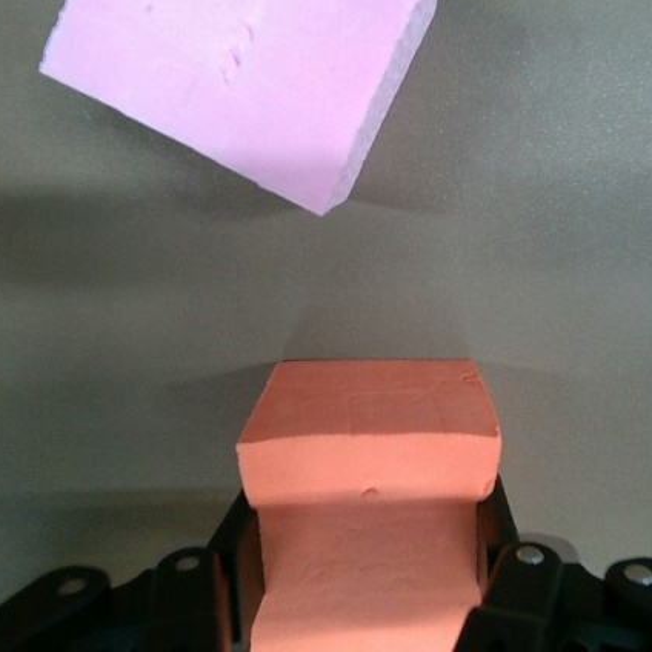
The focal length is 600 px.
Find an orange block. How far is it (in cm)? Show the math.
Location: (369, 455)
Endpoints: (258, 507), (474, 505)
Size in the image = √((474 − 258)² + (507 − 505)²) = 216 px
True size ≈ 5.0 cm
Distance from the camera = focal length × true size / size in the image = 600 × 5.0 / 216 = 13.9 cm
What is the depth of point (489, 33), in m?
0.173
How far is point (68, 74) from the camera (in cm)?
11.6
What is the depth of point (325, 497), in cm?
13.2
